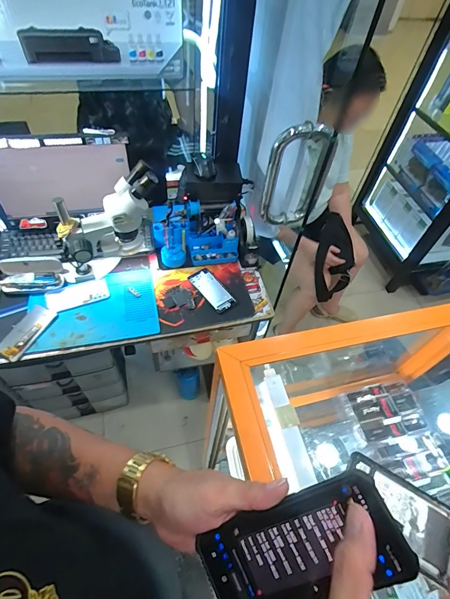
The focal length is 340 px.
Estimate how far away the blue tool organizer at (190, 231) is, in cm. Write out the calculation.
Endpoints: (152, 236), (237, 236)
Actual size ~ 26.5 cm
Apparent size = 237 - 152 = 85 px
Distance = focal length * actual size / apparent size = 340 * 26.5 / 85 = 106.0 cm
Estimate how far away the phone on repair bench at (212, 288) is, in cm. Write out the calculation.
Endpoints: (196, 272), (229, 309)
Actual size ~ 14.7 cm
Apparent size = sqrt((229 - 196)**2 + (309 - 272)**2) = 50 px
Distance = focal length * actual size / apparent size = 340 * 14.7 / 50 = 100.0 cm
